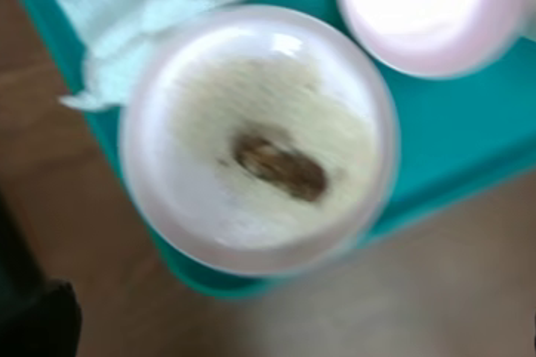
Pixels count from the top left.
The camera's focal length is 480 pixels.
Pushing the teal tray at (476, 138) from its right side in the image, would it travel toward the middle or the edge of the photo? the middle
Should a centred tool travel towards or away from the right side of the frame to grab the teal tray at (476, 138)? towards
